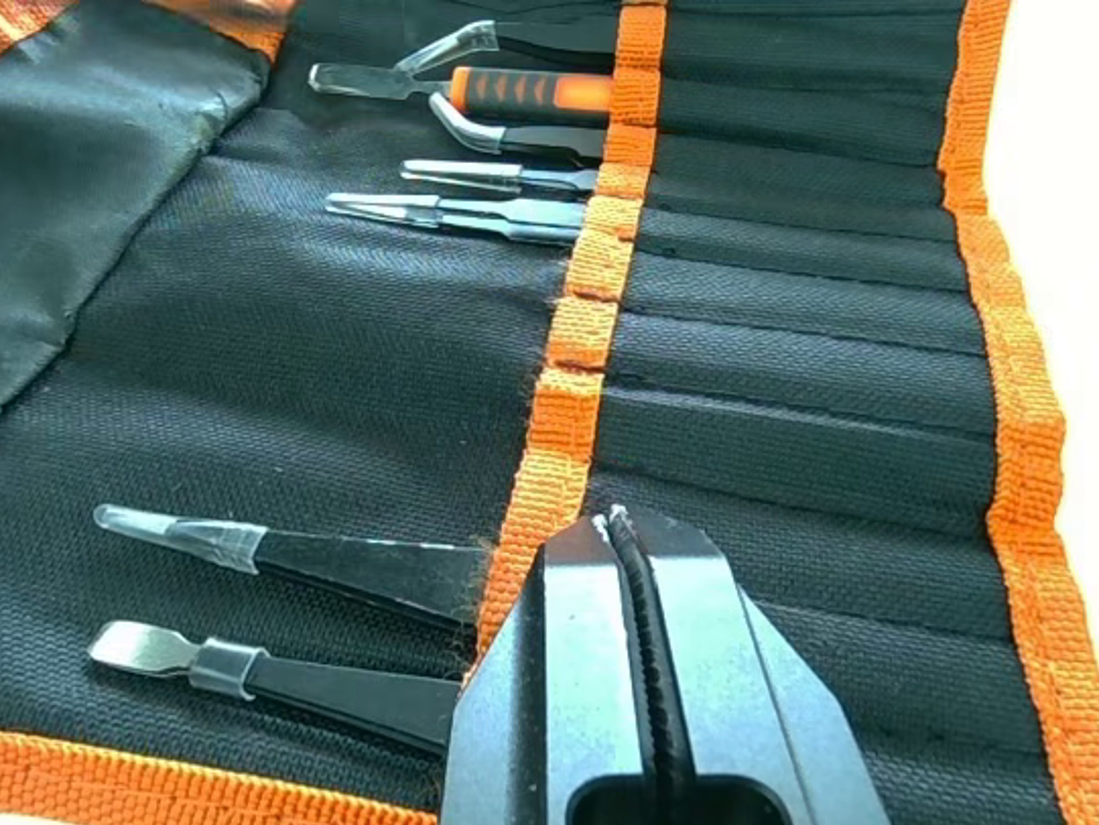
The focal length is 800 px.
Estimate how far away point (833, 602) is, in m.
0.105
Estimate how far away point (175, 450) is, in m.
0.118
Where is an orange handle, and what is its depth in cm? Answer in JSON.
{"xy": [514, 96], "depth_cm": 16.4}
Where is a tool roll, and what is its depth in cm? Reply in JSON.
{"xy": [774, 350], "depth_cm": 12.8}
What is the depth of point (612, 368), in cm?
12.5
